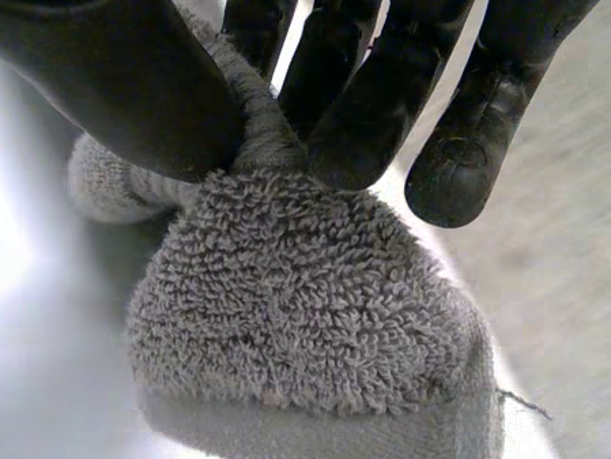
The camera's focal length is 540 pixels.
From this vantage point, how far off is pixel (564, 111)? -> 58.5 cm
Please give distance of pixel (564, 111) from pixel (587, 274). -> 17.5 cm
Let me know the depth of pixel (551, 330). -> 59.2 cm
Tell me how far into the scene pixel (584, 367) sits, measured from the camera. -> 57.5 cm
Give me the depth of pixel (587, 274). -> 57.3 cm
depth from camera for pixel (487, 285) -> 63.0 cm
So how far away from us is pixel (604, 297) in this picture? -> 56.5 cm
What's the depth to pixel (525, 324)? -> 60.8 cm
